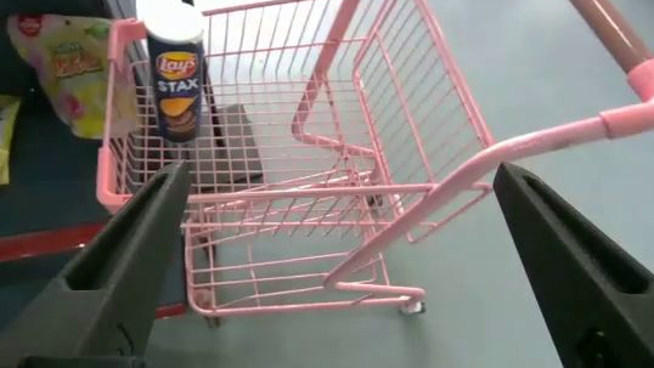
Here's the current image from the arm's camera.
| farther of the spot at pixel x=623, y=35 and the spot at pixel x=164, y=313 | spot at pixel x=164, y=313 |
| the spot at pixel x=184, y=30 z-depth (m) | 0.461 |
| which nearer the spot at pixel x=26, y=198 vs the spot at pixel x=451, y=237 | spot at pixel x=26, y=198 |
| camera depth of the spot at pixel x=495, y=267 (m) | 1.256 |
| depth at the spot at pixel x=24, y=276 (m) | 0.945 |
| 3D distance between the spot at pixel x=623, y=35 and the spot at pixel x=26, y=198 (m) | 0.848 |
